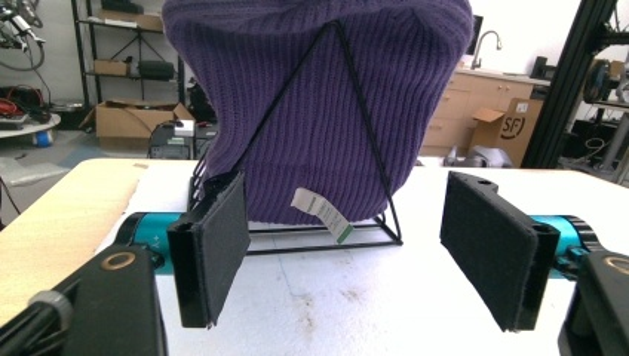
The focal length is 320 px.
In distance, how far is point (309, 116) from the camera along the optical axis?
0.240m

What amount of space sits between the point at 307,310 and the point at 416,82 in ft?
0.564

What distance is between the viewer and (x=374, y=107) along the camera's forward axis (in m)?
0.246

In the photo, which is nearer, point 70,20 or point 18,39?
point 18,39

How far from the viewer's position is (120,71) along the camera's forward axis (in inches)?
100.28

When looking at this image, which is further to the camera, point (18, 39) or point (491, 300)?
point (18, 39)

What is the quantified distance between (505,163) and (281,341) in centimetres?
263.3

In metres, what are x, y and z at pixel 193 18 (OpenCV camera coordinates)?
(-0.064, -0.084, 0.168)

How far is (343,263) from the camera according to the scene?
26.5cm

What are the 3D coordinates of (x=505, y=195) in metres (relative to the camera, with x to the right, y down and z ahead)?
(0.279, 0.026, 0.470)

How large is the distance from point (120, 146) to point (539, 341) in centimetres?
262.2

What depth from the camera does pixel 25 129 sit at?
6.714 feet

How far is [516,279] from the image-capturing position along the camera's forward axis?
70 mm

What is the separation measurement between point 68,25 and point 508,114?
3664mm

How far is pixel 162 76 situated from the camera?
2.644 m

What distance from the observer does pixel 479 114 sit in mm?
3016

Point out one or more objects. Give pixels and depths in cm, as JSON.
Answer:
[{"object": "beanie", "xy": [319, 104], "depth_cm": 23.8}]

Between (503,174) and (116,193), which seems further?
(503,174)
